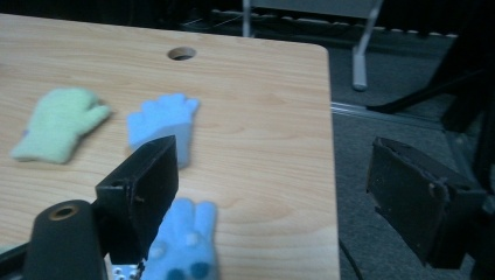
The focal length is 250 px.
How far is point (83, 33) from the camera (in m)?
0.490
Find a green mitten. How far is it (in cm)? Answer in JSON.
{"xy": [69, 113], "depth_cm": 29.5}
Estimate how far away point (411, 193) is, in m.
0.071
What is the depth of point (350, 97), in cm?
133.3
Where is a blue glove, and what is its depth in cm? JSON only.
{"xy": [164, 118], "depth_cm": 30.5}
